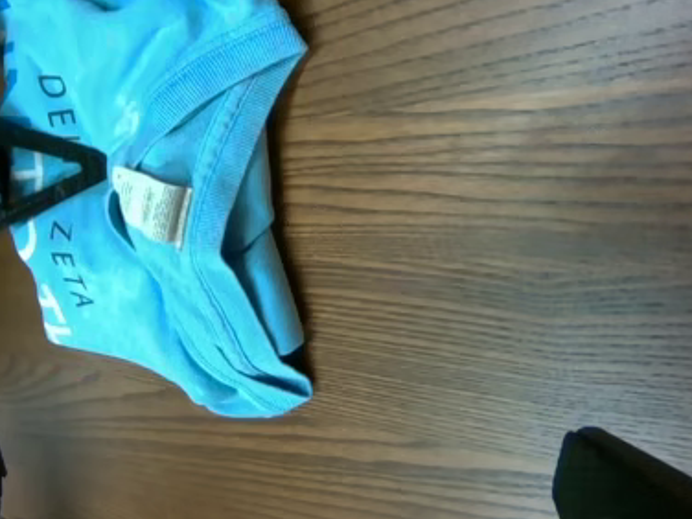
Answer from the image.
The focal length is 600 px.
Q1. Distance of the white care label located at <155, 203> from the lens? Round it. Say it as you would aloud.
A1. twenty-eight centimetres

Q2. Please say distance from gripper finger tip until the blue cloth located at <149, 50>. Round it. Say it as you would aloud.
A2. twenty-two centimetres

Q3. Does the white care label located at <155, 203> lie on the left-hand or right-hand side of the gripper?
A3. left

